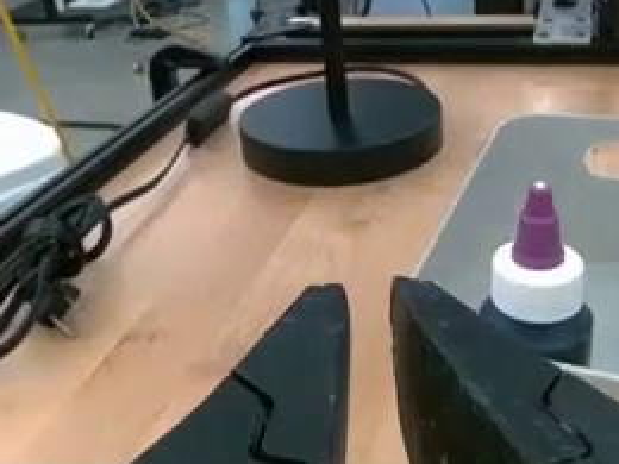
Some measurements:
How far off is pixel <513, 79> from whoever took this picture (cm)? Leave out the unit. 67.0
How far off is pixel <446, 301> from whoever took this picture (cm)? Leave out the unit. 9.7
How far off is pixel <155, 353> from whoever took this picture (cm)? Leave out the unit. 38.4
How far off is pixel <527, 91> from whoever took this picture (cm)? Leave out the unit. 64.4
